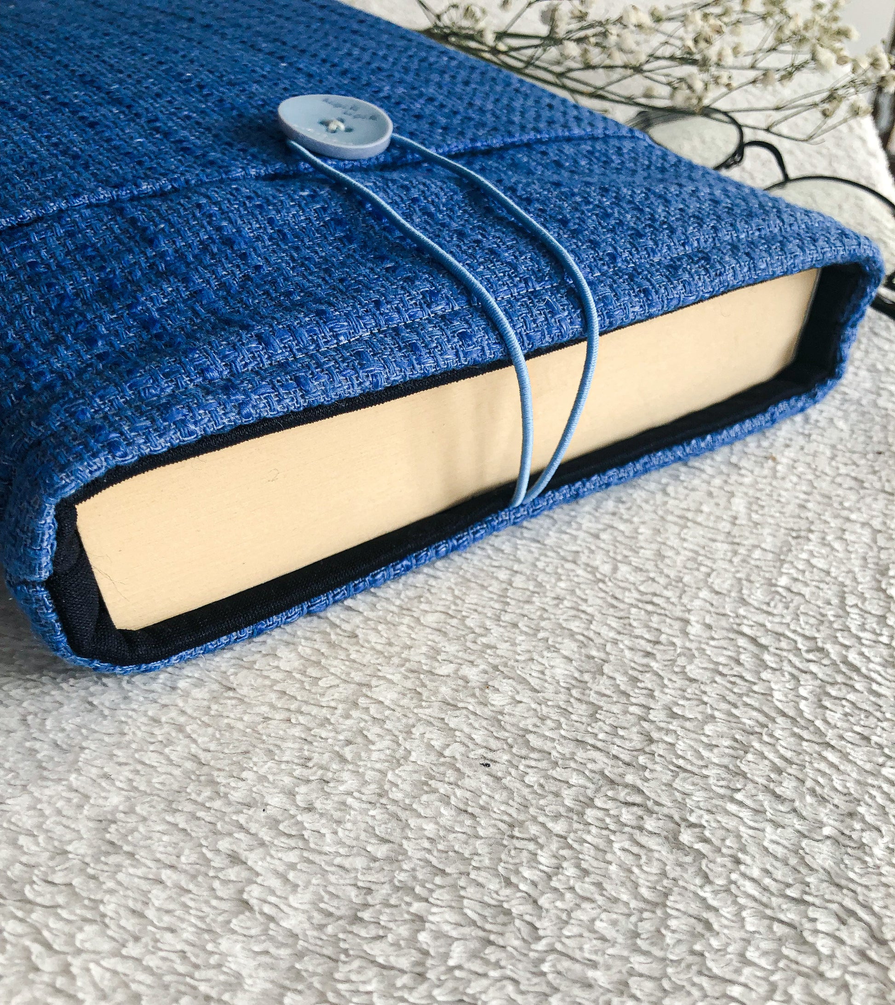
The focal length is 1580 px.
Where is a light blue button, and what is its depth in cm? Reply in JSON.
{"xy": [335, 126], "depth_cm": 31.2}
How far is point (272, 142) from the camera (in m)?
0.31
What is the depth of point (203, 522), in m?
0.27
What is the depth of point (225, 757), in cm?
25.8
